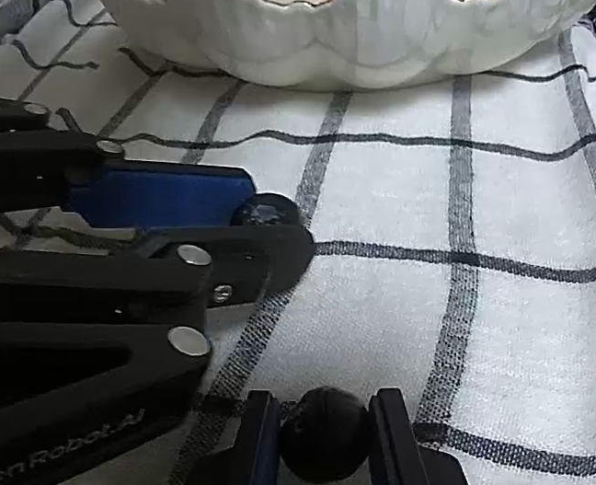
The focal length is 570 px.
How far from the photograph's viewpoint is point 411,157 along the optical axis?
209 mm

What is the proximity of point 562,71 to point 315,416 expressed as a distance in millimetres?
210

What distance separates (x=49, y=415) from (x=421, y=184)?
15.7 centimetres

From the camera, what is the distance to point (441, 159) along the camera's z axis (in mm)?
207

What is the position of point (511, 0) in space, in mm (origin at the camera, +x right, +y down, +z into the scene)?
(74, -85, 176)

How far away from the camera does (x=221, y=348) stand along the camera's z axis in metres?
0.158

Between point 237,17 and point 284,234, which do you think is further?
point 237,17

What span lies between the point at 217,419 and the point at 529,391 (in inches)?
3.21

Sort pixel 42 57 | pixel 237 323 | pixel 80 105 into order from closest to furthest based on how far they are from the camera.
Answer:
pixel 237 323 < pixel 80 105 < pixel 42 57

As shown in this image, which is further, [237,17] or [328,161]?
[328,161]

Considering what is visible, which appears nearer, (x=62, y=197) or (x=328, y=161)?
(x=62, y=197)

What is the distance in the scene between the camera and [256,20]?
0.605ft

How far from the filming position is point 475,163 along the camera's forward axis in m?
0.204

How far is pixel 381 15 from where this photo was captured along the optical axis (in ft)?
0.570

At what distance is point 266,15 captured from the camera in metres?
0.182

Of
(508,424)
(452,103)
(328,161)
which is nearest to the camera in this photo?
(508,424)

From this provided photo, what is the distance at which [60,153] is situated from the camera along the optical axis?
0.131 metres

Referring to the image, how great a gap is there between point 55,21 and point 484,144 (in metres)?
0.299

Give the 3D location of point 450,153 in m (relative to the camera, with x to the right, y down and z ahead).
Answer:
(0.058, -0.034, 0.210)

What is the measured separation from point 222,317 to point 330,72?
0.352 feet

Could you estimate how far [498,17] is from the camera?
18.4cm

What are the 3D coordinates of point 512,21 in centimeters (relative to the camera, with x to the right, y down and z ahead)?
(7.9, -8.3, 18.9)

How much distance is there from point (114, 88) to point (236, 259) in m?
0.188
